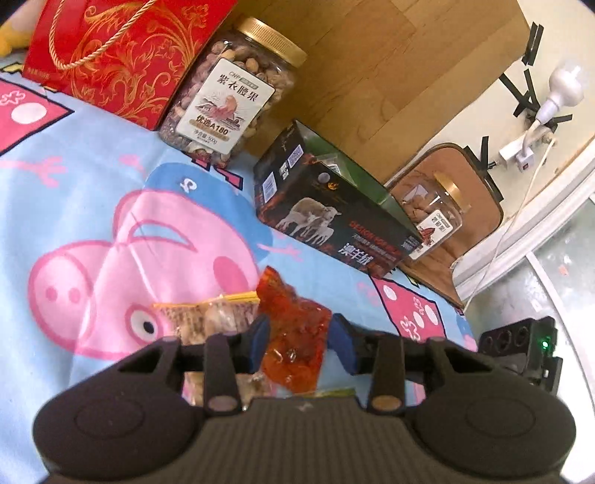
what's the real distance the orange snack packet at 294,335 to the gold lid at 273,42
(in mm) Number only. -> 253
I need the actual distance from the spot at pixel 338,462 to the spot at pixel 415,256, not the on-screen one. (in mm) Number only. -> 471
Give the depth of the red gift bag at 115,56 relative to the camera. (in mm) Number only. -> 162
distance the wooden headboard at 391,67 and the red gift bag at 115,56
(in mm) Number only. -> 361
